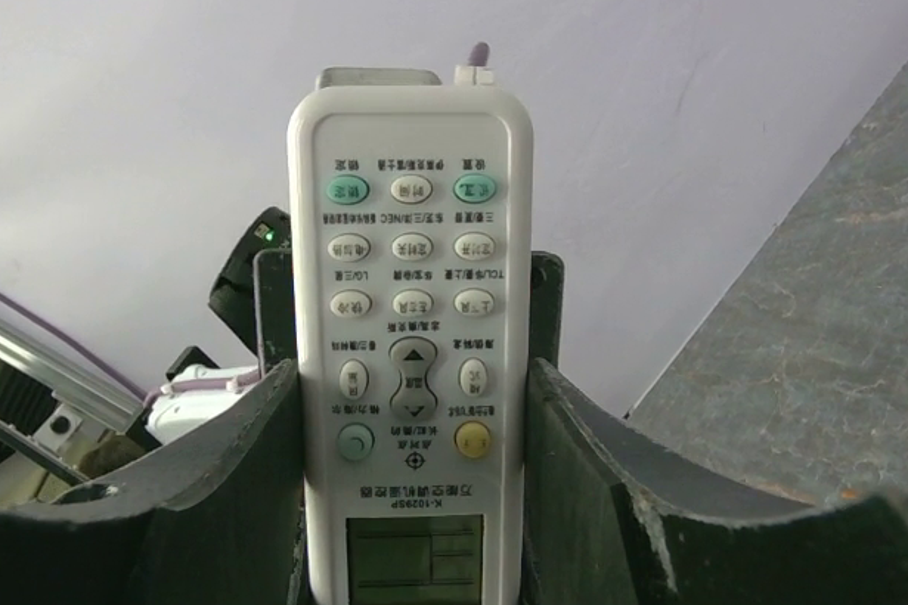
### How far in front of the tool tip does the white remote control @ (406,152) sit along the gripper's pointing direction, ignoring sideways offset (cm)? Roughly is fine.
2cm

